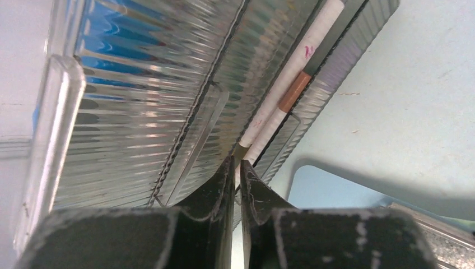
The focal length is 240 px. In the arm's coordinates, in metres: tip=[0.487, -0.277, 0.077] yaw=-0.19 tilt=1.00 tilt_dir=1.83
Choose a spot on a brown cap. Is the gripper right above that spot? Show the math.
Brown cap: pixel (302, 79)
Where the gripper would land: (236, 164)
Offset right in the picture ≈ 0.042 m
Offset up in the picture ≈ 0.048 m
Picture right, in the arm's axes = (cos(yaw), sin(yaw)) = (cos(-0.19), sin(-0.19)) = (0.982, -0.189)
Picture up, in the arm's axes = (-sin(yaw), cos(yaw)) = (0.189, 0.982)
Move = offset right × picture right + offset up × picture up = 0.042 × (0.982, -0.189) + 0.048 × (0.189, 0.982) = (0.050, 0.039) m
Target = tip + move = (0.487, -0.277) + (0.050, 0.039) = (0.537, -0.238) m
Length of the move = √(0.050² + 0.039²) = 0.063 m
Lined up (within 0.02 m)? 0.063 ≥ 0.02, so no
